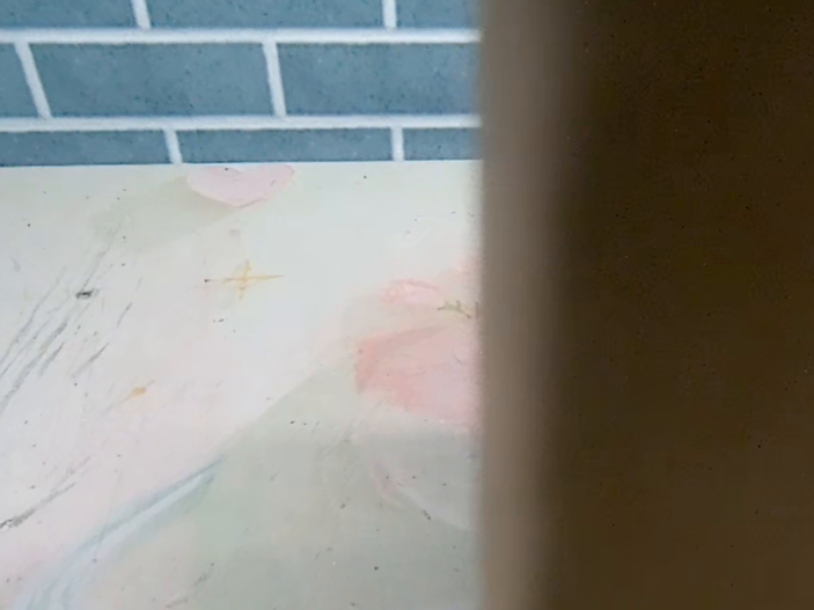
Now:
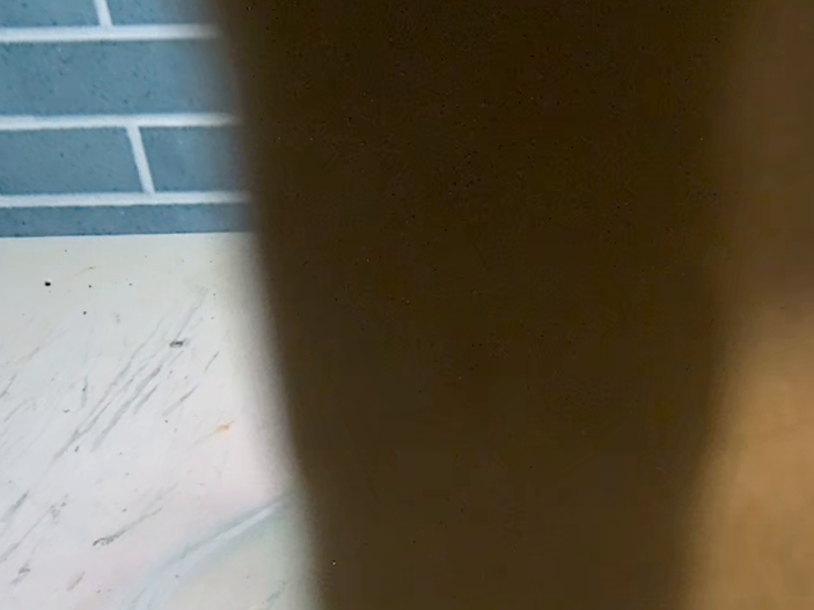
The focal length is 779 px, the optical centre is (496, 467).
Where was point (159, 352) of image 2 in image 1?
[64, 304]
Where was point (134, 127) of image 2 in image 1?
[24, 43]
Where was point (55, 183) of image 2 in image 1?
out of view
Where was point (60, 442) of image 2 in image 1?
out of view
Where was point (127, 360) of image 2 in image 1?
[30, 314]
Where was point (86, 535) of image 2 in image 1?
out of view
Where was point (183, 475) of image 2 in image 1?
[98, 445]
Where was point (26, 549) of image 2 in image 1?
out of view
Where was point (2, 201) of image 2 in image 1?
out of view
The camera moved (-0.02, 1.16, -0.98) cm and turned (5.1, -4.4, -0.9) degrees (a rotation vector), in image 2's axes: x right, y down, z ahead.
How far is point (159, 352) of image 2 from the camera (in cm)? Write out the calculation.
In image 1: (64, 304)
Lens distortion: small, but non-square pixels can throw off triangulation
Estimated depth ~ 33.3 cm
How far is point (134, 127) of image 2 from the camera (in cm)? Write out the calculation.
In image 1: (24, 43)
Lens distortion: small, but non-square pixels can throw off triangulation
Estimated depth ~ 44.8 cm
